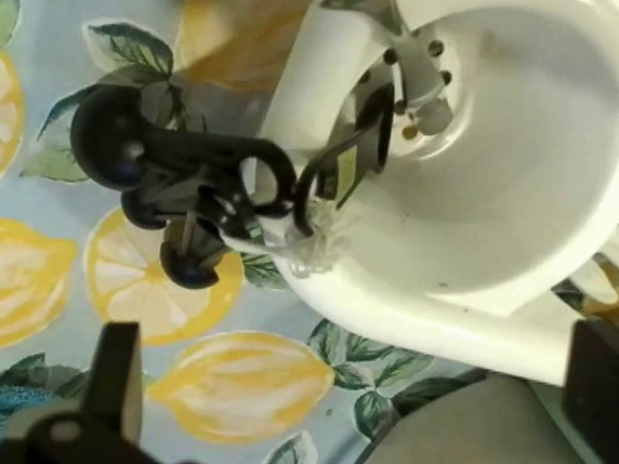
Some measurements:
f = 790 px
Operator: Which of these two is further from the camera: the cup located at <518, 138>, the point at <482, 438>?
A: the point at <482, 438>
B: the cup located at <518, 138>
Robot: A
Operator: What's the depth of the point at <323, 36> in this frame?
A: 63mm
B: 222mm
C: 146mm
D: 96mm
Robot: B
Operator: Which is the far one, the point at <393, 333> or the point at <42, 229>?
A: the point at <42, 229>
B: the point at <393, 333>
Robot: A
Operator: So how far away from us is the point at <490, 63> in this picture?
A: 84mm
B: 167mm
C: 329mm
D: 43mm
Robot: C
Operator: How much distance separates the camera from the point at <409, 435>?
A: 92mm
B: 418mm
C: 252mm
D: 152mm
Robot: B
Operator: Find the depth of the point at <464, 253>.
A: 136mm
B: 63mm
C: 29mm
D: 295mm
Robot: D
